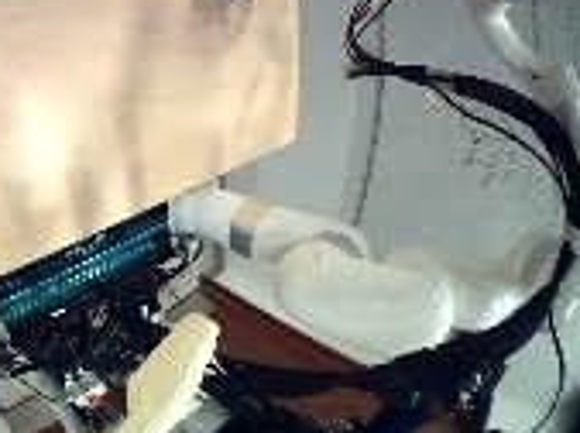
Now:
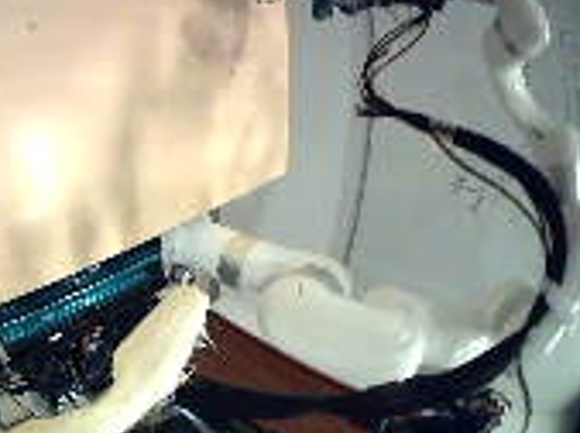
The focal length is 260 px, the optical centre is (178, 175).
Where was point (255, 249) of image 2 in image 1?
[267, 215]
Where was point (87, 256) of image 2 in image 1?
[91, 226]
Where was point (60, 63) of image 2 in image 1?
[58, 30]
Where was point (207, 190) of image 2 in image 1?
[214, 157]
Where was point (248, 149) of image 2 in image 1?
[254, 120]
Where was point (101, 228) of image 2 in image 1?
[105, 198]
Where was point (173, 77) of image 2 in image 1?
[176, 44]
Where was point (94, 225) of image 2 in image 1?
[97, 195]
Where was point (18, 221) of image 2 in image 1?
[19, 193]
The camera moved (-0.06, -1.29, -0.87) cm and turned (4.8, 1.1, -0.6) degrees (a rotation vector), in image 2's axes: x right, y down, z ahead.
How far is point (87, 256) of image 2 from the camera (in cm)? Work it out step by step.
Match in image 1: (91, 226)
Lens distortion: small
Without the rotation = (91, 226) rotated by (-4.8, -1.1, 0.6) degrees = (83, 249)
Shift in y = 249 - 256 = -7 px, too small to triangulate
Depth by eye ~ 33.6 cm
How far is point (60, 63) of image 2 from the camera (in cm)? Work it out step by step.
Match in image 1: (58, 30)
Lens distortion: too large to triangulate
Depth by eye ~ 26.7 cm
